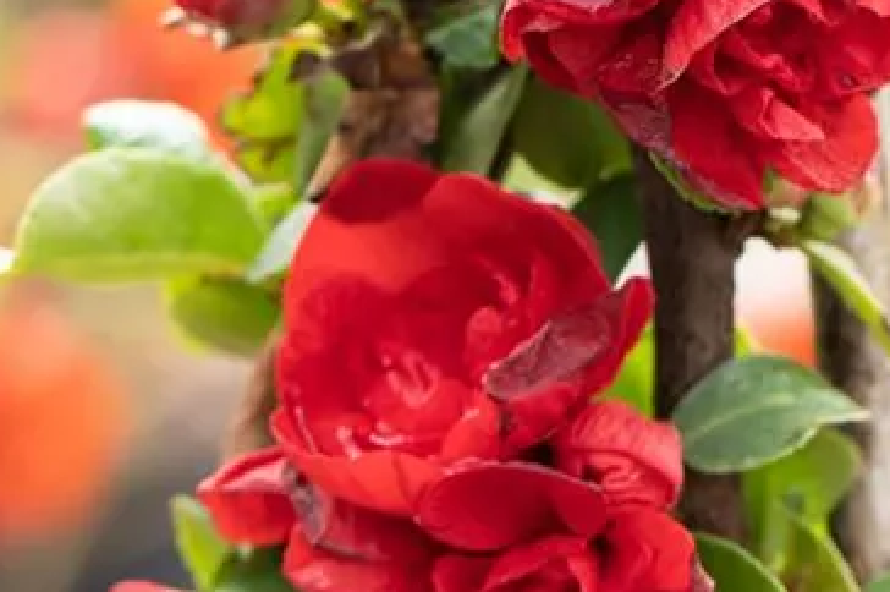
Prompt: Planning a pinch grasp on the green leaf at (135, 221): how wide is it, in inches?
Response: Probably around 0.6 in.

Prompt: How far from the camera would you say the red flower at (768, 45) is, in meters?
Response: Depth: 0.336 m.

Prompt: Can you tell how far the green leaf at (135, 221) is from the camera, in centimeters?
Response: Somewhere near 40.3 cm.

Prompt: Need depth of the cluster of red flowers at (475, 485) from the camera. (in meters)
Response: 0.355 m or so.

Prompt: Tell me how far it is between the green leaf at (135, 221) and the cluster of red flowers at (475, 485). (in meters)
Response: They're about 0.065 m apart.

